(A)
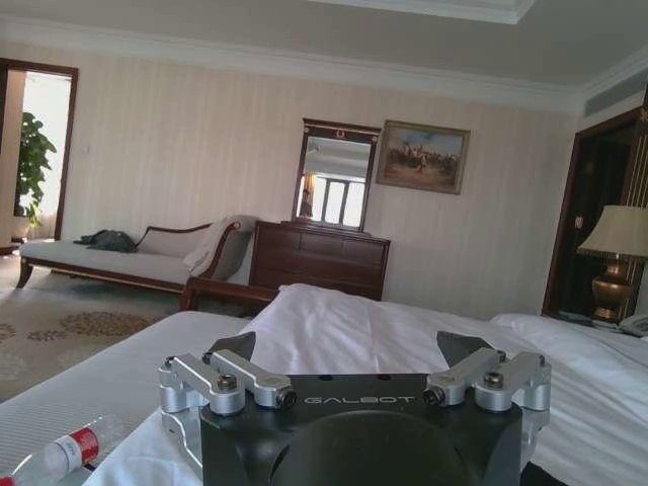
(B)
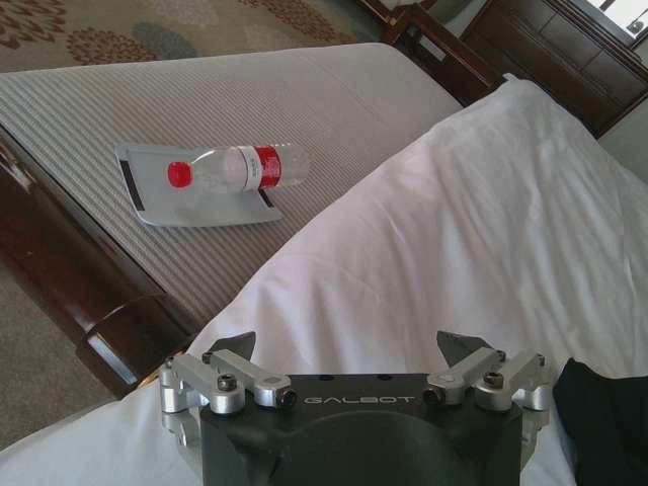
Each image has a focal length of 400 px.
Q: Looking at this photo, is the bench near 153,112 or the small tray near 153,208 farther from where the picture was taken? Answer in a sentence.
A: Depth comparison of the bench near 153,112 and the small tray near 153,208: the farther is the bench.
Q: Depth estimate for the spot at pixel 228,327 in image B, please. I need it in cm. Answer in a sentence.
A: The spot at pixel 228,327 in image B has a depth from the camera of 27cm.
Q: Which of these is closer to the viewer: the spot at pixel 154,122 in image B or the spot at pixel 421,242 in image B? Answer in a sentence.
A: Checking the spot at pixel 154,122 in image B against the spot at pixel 421,242 in image B, the one with less depth is the spot at pixel 421,242 in image B.
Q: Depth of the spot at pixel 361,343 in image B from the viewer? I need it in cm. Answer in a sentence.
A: In camera coordinates, the spot at pixel 361,343 in image B has a depth of 27cm.
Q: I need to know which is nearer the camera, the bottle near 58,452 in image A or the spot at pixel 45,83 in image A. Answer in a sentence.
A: When the bottle near 58,452 in image A and the spot at pixel 45,83 in image A are compared by distance to the camera, the closer is the bottle near 58,452 in image A.
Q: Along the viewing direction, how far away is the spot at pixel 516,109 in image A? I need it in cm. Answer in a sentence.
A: The photo places the spot at pixel 516,109 in image A at a depth of 362cm.
